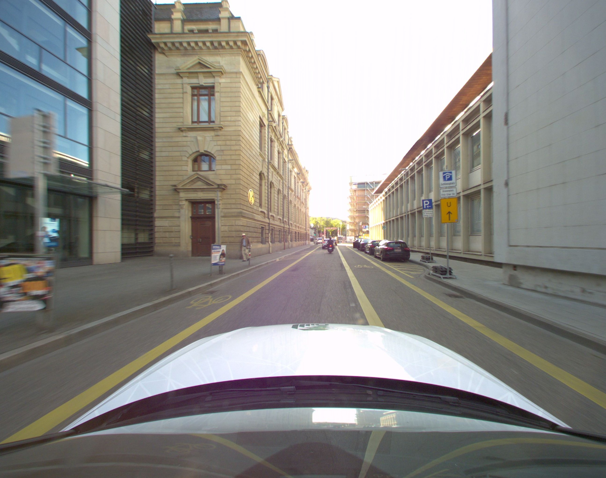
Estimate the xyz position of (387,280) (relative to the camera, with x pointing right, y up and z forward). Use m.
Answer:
(2.88, -1.53, 8.18)

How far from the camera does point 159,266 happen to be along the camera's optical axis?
10454 millimetres

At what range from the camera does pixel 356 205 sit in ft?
231

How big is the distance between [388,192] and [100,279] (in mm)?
32840

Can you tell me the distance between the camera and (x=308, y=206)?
59256mm

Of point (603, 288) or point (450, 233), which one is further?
point (450, 233)

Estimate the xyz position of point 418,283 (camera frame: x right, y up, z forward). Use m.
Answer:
(3.83, -1.56, 7.84)

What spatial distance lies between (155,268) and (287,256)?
1123 cm

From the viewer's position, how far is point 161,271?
916 centimetres

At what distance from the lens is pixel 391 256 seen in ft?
47.6

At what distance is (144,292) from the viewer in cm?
587

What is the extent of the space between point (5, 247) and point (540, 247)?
35.7ft

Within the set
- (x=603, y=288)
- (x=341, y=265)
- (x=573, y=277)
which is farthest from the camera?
(x=341, y=265)

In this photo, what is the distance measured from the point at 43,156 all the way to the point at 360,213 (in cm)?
6987

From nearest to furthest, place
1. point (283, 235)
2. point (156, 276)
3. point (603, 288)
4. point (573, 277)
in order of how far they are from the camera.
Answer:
1. point (603, 288)
2. point (573, 277)
3. point (156, 276)
4. point (283, 235)

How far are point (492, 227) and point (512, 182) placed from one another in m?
1.40

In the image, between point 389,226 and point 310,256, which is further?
point 389,226

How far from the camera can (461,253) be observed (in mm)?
14001

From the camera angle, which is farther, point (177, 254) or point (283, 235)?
point (283, 235)

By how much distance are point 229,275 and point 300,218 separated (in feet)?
126

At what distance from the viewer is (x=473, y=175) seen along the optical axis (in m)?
13.3

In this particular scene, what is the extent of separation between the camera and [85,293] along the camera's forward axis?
5.46 metres

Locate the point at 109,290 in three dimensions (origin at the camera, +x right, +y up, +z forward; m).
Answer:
(-5.07, -1.34, 5.81)
